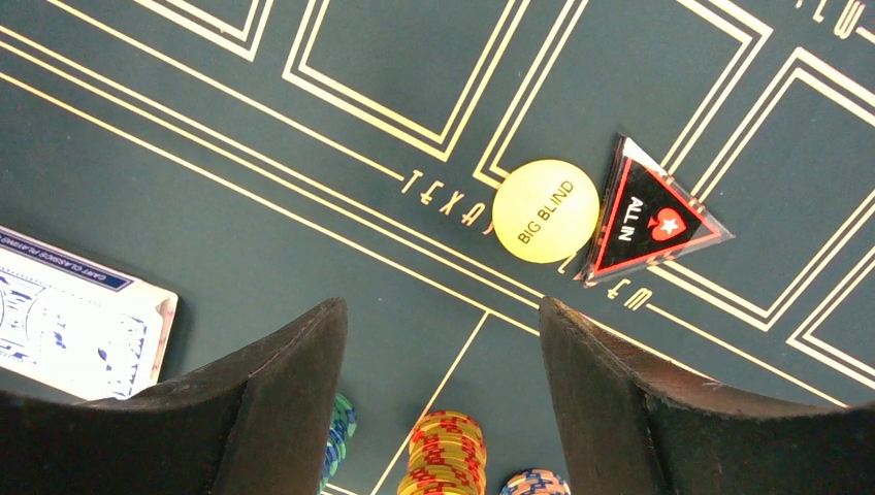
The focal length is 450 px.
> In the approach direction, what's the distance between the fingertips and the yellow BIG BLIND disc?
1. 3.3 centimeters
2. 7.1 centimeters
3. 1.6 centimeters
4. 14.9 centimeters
2. 7.1 centimeters
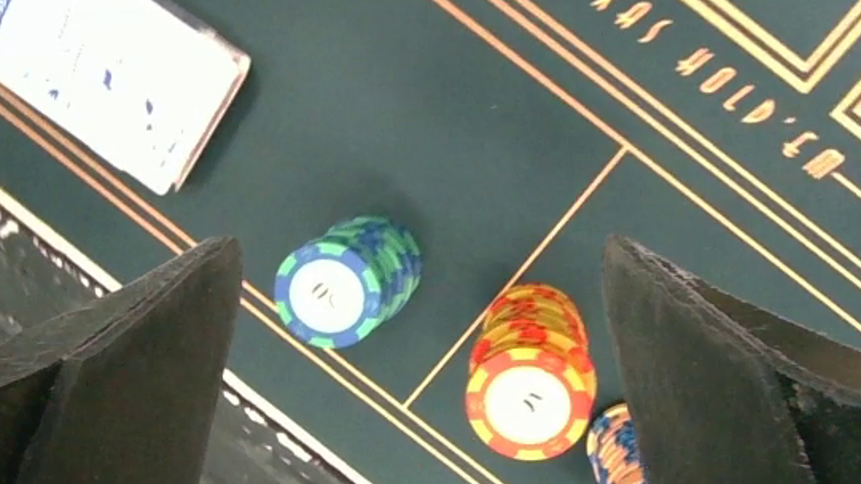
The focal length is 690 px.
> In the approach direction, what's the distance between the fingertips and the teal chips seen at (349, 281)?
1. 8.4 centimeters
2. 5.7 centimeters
2. 5.7 centimeters
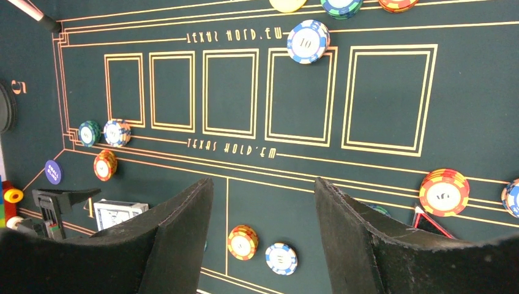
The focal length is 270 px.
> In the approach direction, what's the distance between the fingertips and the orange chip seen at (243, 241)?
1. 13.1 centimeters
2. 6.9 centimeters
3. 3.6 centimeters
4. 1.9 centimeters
2. 6.9 centimeters
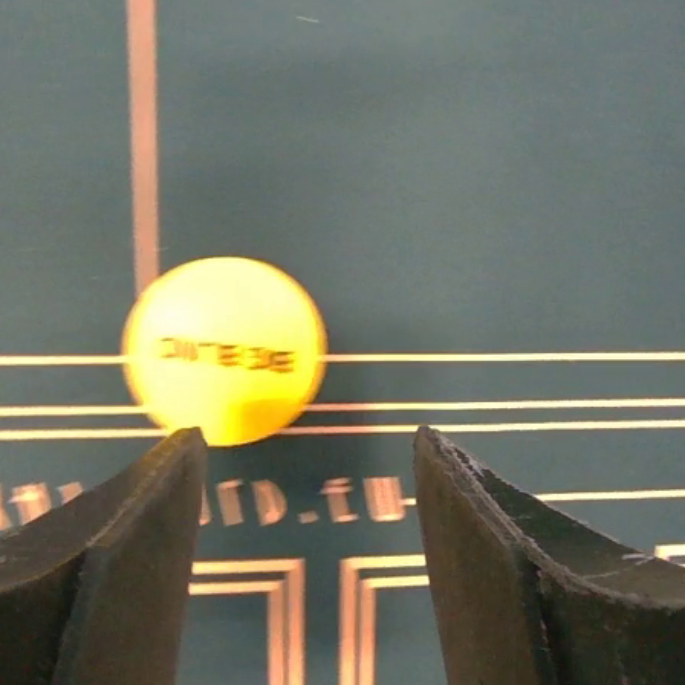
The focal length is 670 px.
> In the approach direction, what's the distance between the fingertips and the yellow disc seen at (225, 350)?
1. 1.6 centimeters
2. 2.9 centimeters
2. 2.9 centimeters
